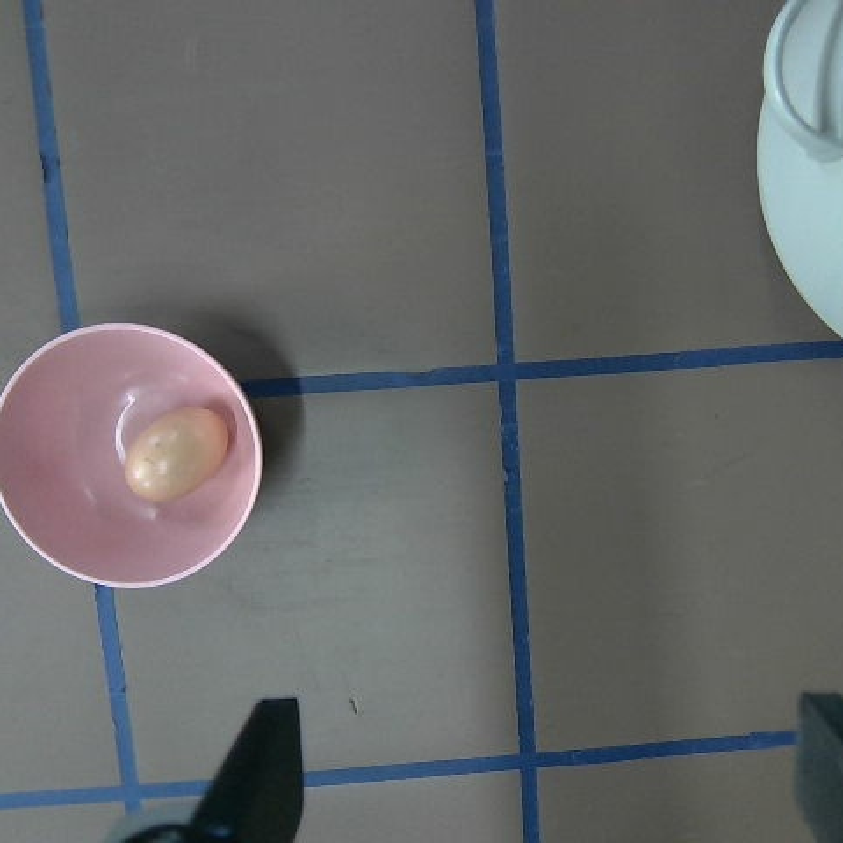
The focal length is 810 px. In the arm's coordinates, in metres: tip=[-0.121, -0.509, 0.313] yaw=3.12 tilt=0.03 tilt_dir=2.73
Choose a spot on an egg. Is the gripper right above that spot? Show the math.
Egg: at (178, 455)
Going straight down, the gripper lands at: (485, 459)
Offset right in the picture ≈ -0.168 m
Offset up in the picture ≈ 0.008 m
Picture right, in the arm's axes = (cos(yaw), sin(yaw)) = (cos(3.12), sin(3.12)) = (-1.000, 0.022)
Picture up, in the arm's axes = (-sin(yaw), cos(yaw)) = (-0.022, -1.000)
Move = offset right × picture right + offset up × picture up = -0.168 × (-1.000, 0.022) + 0.008 × (-0.022, -1.000) = (0.168, -0.012) m
New position = tip + move = (-0.121, -0.509) + (0.168, -0.012) = (0.047, -0.521) m
Length of the move = √(0.168² + (-0.012)²) = 0.168 m
Lined up (within 0.02 m)? 0.168 ≥ 0.02, so no
